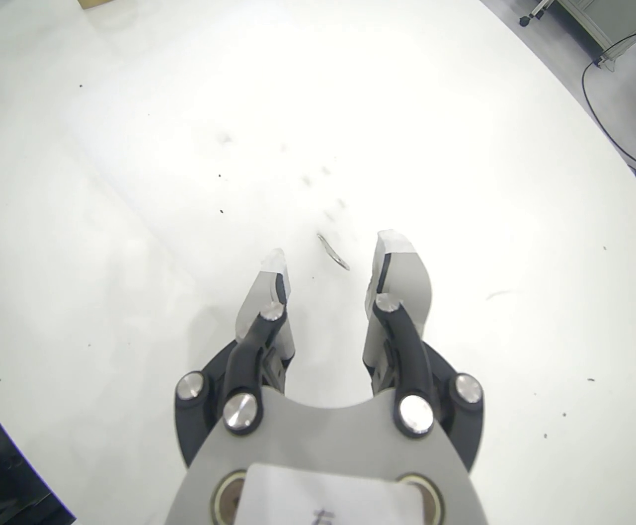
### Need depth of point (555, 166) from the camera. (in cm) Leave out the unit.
22.1

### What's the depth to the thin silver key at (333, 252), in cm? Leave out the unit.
16.0

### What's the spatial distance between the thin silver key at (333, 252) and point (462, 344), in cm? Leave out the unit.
11.2

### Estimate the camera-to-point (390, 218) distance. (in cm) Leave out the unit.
17.5

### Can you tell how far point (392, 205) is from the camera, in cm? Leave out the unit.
17.7

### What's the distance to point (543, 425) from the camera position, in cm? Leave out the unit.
15.9

